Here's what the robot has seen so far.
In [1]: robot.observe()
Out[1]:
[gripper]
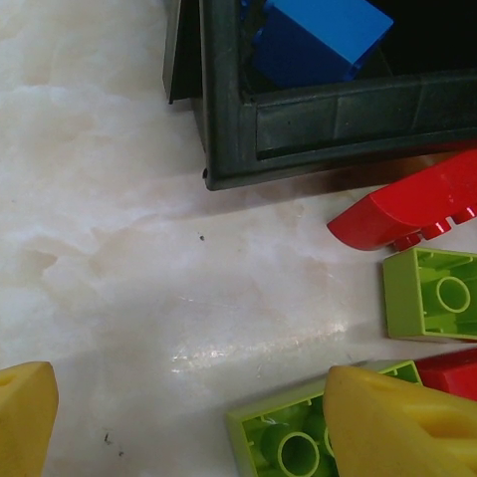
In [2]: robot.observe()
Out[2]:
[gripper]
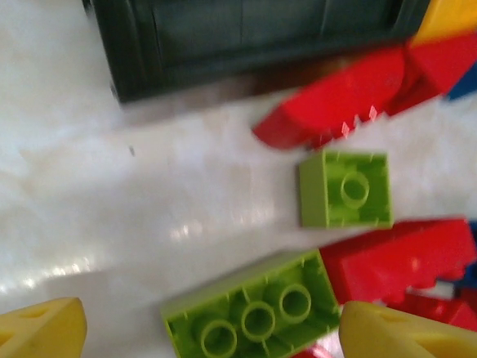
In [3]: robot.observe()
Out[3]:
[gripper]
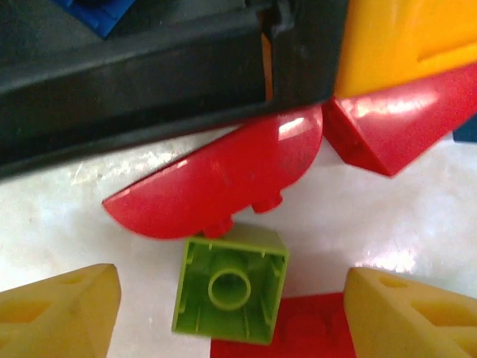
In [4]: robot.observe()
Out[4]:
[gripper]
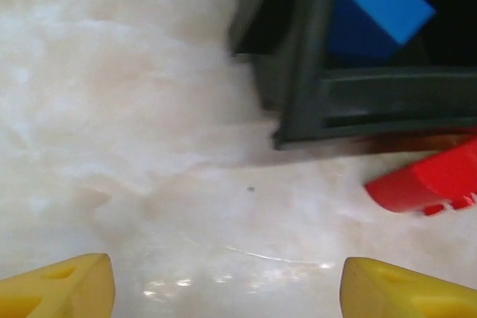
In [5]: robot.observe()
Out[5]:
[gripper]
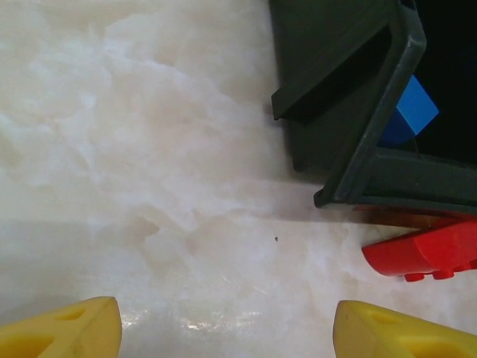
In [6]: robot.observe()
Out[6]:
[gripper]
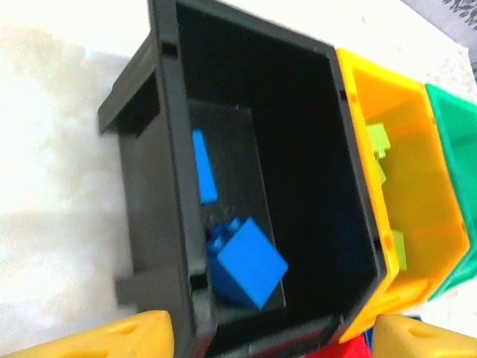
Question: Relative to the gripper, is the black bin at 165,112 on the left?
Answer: Yes

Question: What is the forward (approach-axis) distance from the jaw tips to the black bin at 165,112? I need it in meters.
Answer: 0.064

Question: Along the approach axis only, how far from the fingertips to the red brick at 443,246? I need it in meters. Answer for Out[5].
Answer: 0.075

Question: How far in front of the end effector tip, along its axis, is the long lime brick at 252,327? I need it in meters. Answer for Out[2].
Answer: 0.020

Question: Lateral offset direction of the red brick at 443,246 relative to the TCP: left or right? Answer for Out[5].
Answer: right

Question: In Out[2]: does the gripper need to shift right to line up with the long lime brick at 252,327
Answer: Yes

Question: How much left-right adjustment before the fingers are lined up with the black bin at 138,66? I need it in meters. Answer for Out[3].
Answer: 0.019 left

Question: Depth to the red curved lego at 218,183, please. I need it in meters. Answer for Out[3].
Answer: 0.085

